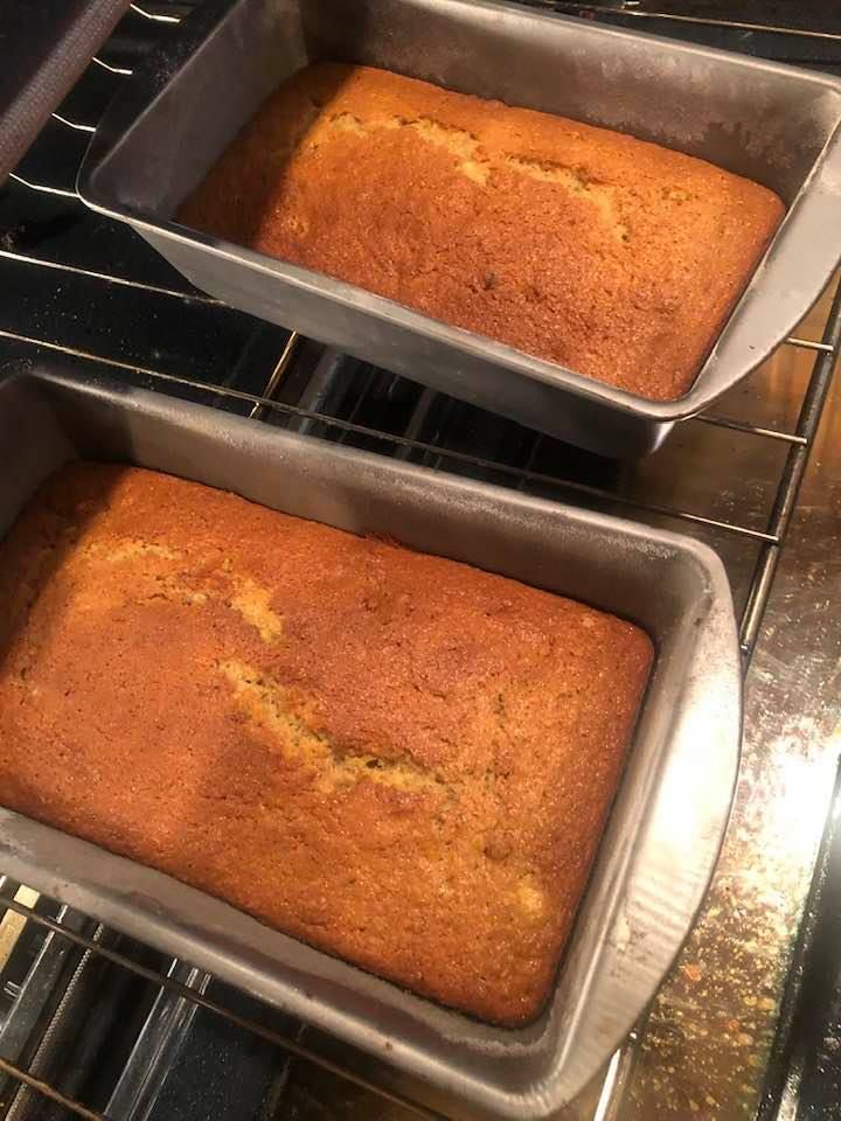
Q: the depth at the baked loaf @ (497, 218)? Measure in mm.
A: 493 mm
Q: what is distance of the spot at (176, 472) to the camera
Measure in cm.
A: 47.3 cm
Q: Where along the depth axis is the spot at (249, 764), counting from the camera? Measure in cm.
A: 42.4 cm
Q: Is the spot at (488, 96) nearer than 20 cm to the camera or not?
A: no
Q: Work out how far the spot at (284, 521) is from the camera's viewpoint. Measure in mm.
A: 460 mm
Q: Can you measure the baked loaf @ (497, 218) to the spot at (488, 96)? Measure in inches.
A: 2.6 in
